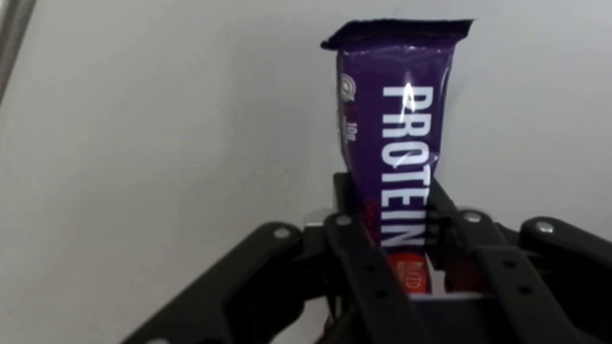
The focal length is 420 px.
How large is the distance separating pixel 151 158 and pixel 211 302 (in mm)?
119

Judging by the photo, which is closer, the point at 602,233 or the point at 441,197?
the point at 441,197

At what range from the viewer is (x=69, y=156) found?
19.5 cm

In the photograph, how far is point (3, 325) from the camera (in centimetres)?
23.2

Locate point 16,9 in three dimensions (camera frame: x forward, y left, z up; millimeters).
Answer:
(168, 116, 65)

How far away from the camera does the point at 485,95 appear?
188 mm

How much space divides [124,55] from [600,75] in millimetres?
206

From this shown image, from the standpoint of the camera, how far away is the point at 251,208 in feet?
0.682

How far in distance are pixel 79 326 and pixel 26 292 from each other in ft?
0.107

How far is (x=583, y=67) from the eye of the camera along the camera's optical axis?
18.4 centimetres

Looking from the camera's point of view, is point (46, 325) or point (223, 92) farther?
point (46, 325)

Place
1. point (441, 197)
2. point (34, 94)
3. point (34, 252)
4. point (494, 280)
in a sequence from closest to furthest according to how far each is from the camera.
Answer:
point (494, 280)
point (441, 197)
point (34, 94)
point (34, 252)

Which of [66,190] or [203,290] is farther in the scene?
[66,190]

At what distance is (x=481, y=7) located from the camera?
0.567 ft

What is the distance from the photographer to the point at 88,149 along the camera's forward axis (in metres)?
0.193

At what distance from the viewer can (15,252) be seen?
21.4 centimetres

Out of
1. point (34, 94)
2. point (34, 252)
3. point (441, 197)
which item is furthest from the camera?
point (34, 252)

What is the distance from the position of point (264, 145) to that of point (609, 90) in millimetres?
157

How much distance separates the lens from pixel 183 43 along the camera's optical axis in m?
0.176

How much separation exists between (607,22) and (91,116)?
22.5 cm

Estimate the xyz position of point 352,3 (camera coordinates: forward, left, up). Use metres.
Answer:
(0.171, -0.019, 0.069)

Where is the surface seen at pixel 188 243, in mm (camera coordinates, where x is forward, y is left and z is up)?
(215, 59, -35)

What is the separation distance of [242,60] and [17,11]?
0.091 meters
